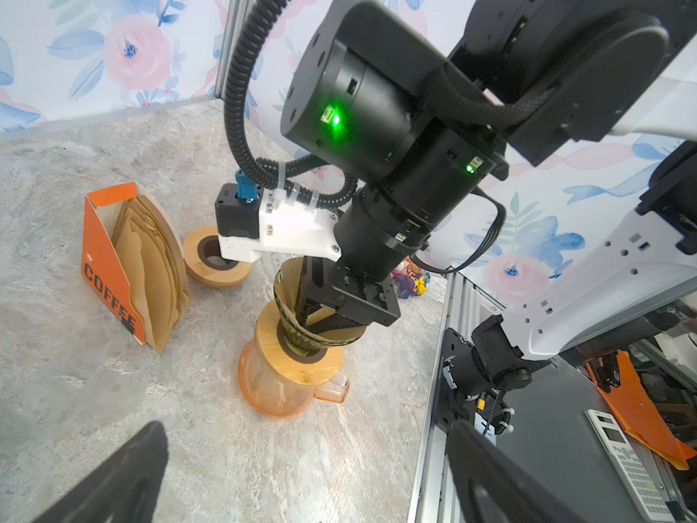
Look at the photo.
To line up with the coffee filter, the gripper should sidestep left.
direction to move the green dripper to reach the filter box at pixel (x=103, y=253), left or right: left
Pushing the spare wooden collar to the green dripper moves it, in depth from the camera, closer
The answer for where the filter box at pixel (x=103, y=253) is vertically in the image relative to the green dripper is up.
the spare wooden collar is the destination; in depth from the camera, the coffee filter goes farther
